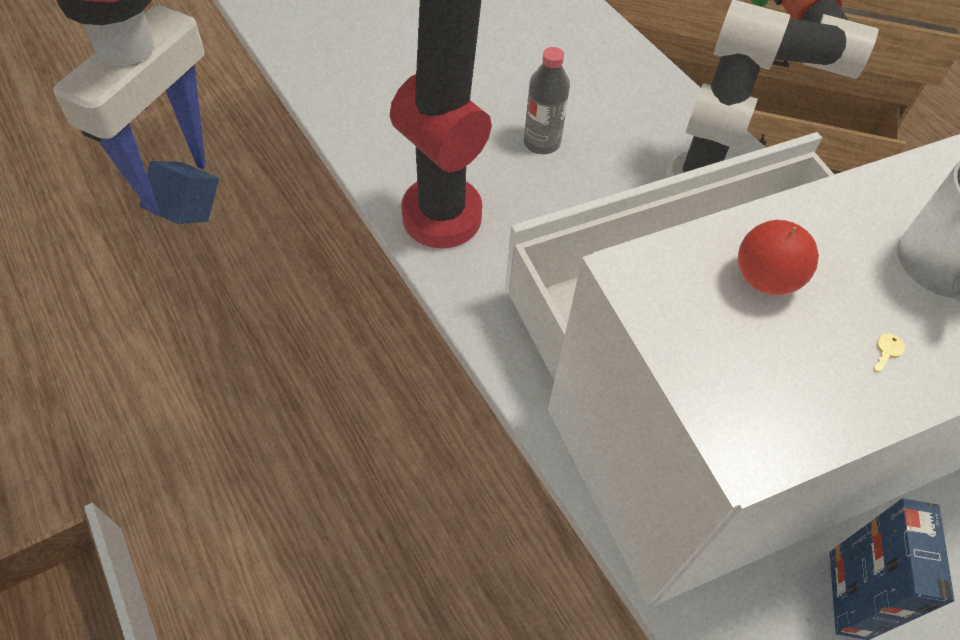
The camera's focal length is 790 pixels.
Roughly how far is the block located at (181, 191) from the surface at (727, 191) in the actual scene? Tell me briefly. My estimate is 697 mm.
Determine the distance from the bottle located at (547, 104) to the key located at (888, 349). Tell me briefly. Estimated: 636 mm.
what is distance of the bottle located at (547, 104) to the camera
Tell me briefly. Approximately 1157 mm.
